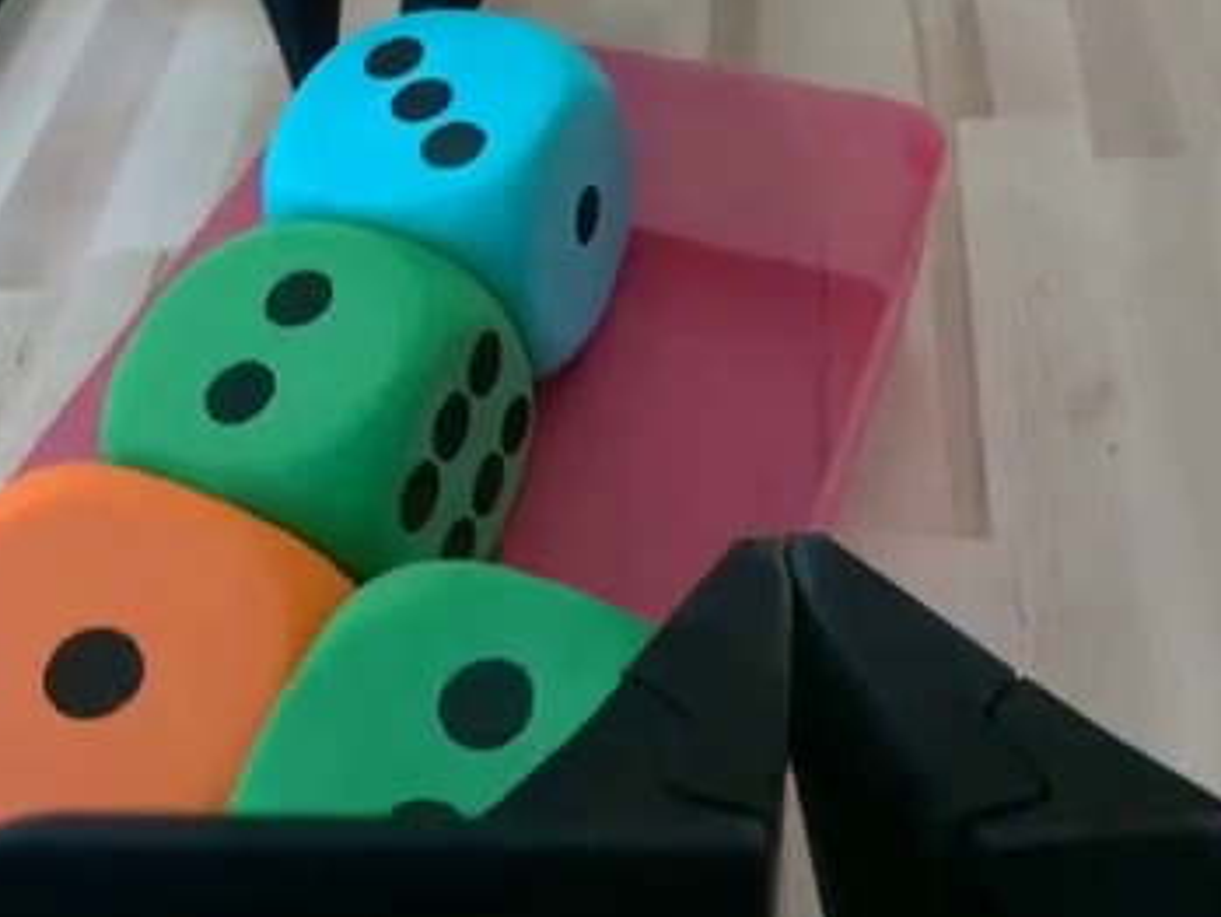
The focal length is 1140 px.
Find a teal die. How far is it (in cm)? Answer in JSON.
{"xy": [449, 141], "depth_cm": 29.0}
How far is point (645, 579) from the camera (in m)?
0.305
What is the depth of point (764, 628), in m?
0.083
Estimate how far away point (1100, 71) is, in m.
0.389
